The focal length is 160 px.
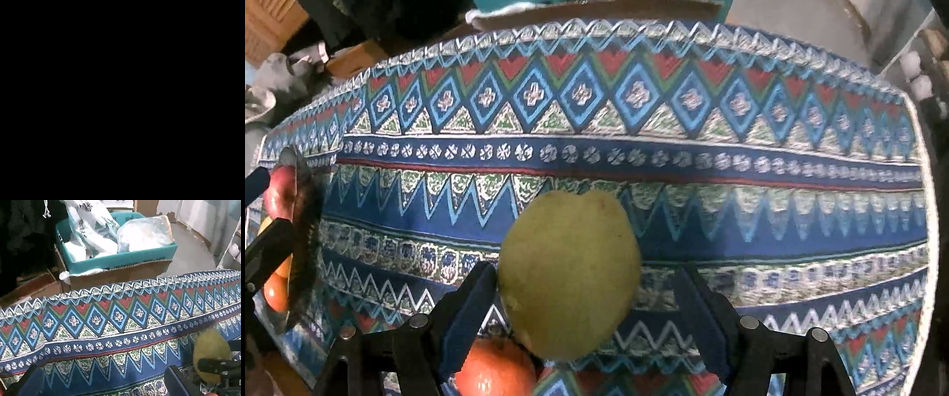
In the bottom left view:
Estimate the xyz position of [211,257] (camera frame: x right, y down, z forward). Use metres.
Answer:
(0.854, -0.409, 1.262)

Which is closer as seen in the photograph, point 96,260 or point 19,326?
point 19,326

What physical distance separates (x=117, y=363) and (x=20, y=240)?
1.511ft

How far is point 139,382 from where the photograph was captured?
184 millimetres

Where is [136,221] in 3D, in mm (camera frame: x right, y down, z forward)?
(54, -233, 432)

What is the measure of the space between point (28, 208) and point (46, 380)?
0.442 meters

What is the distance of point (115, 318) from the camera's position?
23.8 centimetres

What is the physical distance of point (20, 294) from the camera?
1.807 ft

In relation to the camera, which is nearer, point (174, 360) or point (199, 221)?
point (174, 360)

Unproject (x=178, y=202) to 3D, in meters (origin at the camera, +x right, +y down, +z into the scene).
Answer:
(0.677, -1.113, 1.461)

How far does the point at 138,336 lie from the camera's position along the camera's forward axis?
0.231 metres

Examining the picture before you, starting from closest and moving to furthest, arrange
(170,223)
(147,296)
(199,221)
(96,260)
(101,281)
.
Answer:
(147,296) < (96,260) < (101,281) < (199,221) < (170,223)

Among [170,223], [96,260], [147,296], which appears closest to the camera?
[147,296]

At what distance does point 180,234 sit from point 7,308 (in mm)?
1615

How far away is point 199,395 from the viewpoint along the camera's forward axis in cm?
6.8

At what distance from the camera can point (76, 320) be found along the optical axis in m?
0.216

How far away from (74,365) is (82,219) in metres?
0.374

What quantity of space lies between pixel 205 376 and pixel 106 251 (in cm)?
38.4

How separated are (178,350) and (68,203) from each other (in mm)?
410

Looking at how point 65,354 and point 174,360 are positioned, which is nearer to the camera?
point 65,354

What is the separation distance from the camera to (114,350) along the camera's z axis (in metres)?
0.205

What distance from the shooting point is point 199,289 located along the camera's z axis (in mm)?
311

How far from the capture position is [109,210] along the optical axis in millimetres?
592
